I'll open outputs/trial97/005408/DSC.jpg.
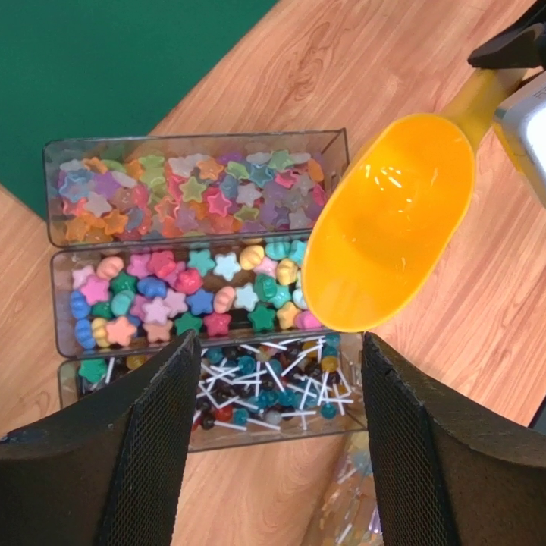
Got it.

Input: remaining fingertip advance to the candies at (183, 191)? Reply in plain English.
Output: Approx. 23.4 cm.
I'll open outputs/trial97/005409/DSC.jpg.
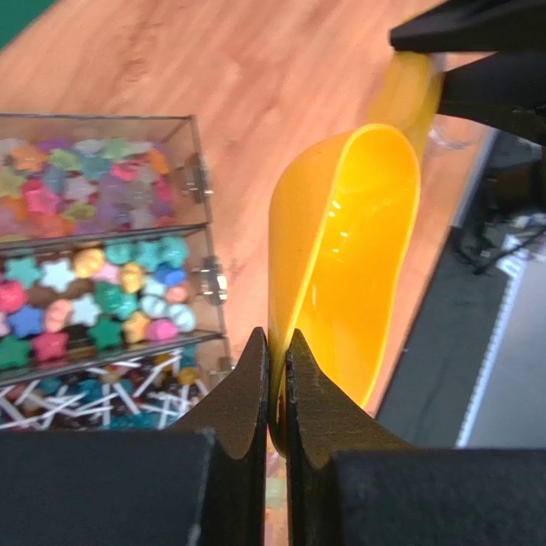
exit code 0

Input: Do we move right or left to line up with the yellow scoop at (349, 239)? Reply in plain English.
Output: Right, I think.
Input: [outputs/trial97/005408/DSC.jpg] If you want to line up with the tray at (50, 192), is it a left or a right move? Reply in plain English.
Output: That's left.
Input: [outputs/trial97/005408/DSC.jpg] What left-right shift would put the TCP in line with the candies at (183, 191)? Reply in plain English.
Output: 8.3 cm to the left, roughly.
